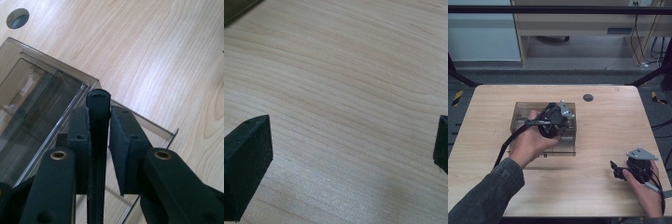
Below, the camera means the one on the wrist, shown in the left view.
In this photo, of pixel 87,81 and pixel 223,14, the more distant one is pixel 223,14.
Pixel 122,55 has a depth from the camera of 32.1 centimetres.
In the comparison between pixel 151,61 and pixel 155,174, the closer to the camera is pixel 155,174.
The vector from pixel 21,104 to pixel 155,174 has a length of 27.6 centimetres.
